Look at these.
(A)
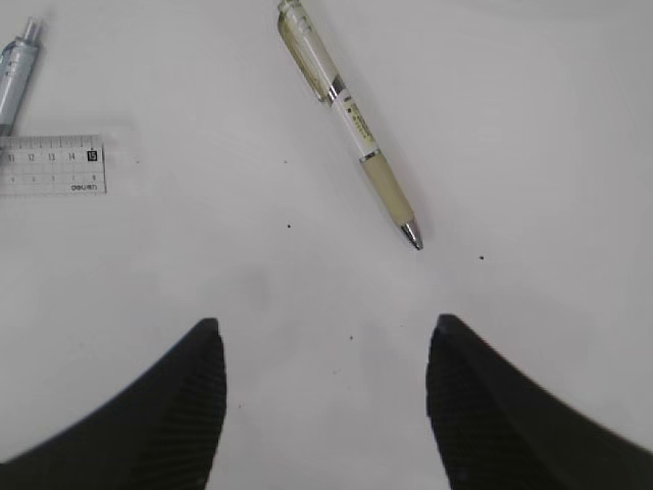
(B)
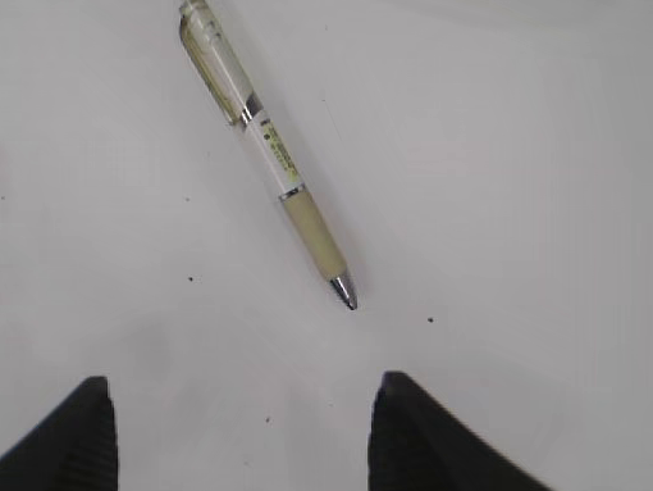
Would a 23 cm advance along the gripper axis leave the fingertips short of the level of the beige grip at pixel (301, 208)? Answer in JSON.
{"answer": false}

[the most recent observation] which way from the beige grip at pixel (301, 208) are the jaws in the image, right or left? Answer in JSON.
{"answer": "left"}

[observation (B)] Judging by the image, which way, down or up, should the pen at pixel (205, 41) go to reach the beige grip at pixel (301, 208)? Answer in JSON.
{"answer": "down"}

